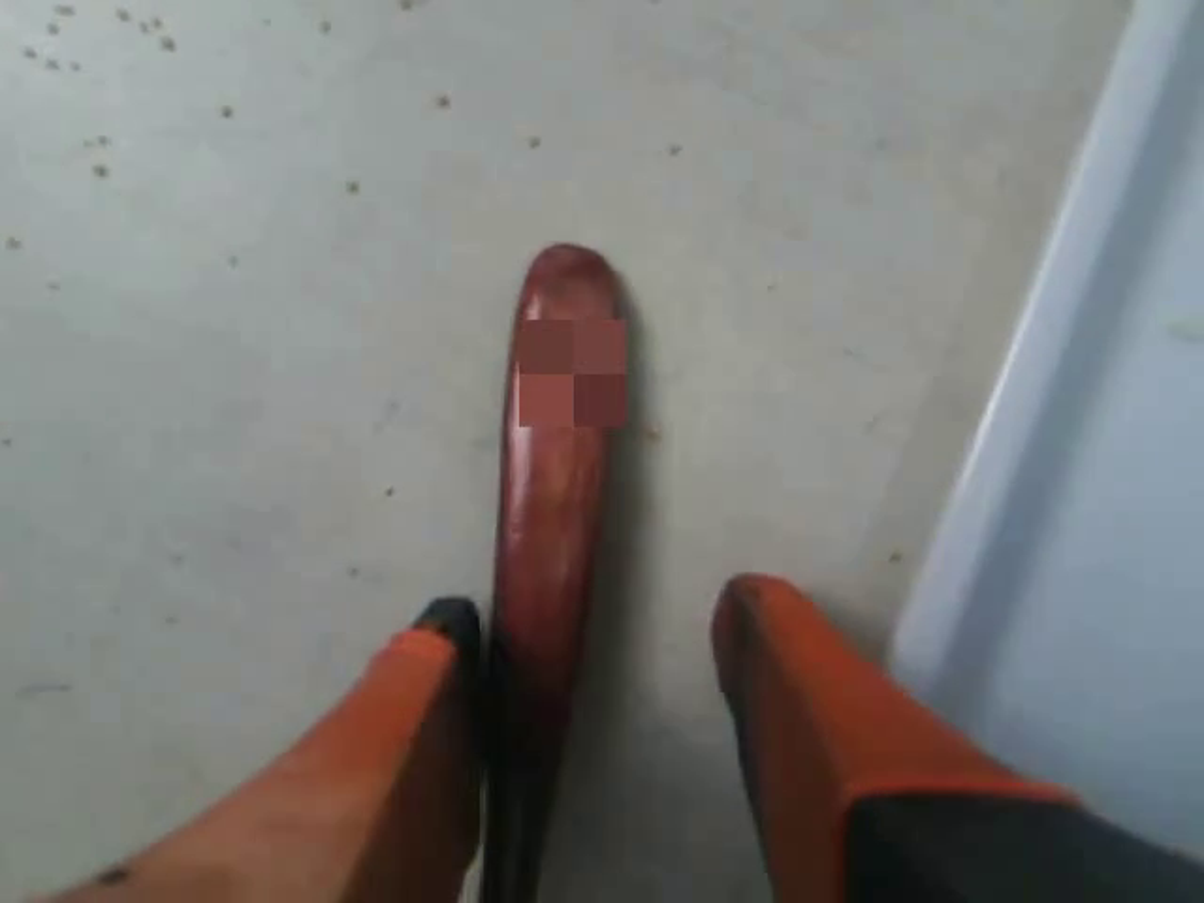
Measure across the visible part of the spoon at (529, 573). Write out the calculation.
Physical size ≈ 1.2 cm
Edge pixels: (495, 570), (592, 579)
Size in pixels = √((592 - 495)² + (579 - 570)²) = 97 px
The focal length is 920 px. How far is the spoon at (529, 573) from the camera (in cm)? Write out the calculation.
Depth = focal length × physical size / size in pixels = 920 × 1.2 / 97 = 11.4 cm
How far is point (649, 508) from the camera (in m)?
0.126
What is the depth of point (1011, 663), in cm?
12.3
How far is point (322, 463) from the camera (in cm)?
12.6
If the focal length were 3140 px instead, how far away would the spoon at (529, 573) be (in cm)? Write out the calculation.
Depth = focal length × physical size / size in pixels = 3140 × 1.2 / 97 = 38.8 cm
